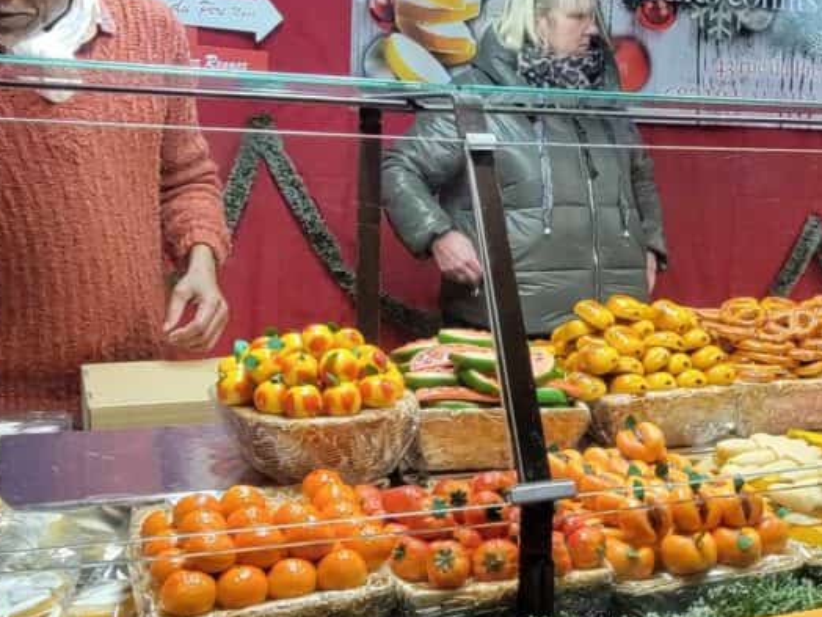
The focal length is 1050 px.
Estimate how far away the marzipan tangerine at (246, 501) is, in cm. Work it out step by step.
Opposite edges: (218, 502), (266, 497)
Real span ≈ 6.7 cm
Apparent span = √((266 - 218)² + (502 - 497)²) = 48 px
Depth = focal length · real span / apparent span = 1050 · 6.7 / 48 = 146.6 cm
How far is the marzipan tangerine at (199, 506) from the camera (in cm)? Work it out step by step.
Opposite edges: (172, 511), (219, 501)
Real span ≈ 6.6 cm
Apparent span = √((219 - 172)² + (511 - 501)²) = 48 px
Depth = focal length · real span / apparent span = 1050 · 6.6 / 48 = 144.4 cm
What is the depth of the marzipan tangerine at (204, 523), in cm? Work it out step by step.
Opposite edges: (176, 526), (225, 519)
Real span ≈ 6.7 cm
Apparent span = √((225 - 176)² + (526 - 519)²) = 49 px
Depth = focal length · real span / apparent span = 1050 · 6.7 / 49 = 143.6 cm
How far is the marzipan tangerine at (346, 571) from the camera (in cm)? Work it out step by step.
Opposite edges: (315, 571), (370, 572)
Real span ≈ 7.2 cm
Apparent span = √((370 - 315)² + (572 - 571)²) = 55 px
Depth = focal length · real span / apparent span = 1050 · 7.2 / 55 = 137.5 cm
